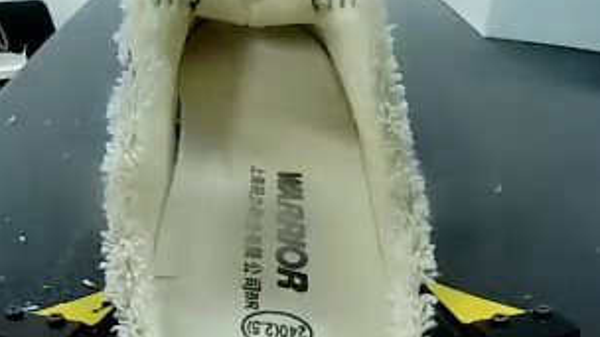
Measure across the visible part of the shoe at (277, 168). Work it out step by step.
Physical span ≈ 7.6 cm
Edge pixels: (105, 188), (413, 153)
Span in the image = sqrt((413 - 105)^2 + (188 - 153)^2) = 310 px
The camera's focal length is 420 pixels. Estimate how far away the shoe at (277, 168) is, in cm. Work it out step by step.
Depth = focal length * physical span / span in the image = 420 * 7.6 / 310 = 10.3 cm
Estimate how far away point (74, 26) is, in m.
0.34
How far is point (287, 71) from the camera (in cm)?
16.0
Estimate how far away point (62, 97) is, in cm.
23.4
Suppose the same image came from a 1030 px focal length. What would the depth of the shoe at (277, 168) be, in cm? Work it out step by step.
Depth = focal length * physical span / span in the image = 1030 * 7.6 / 310 = 25.3 cm
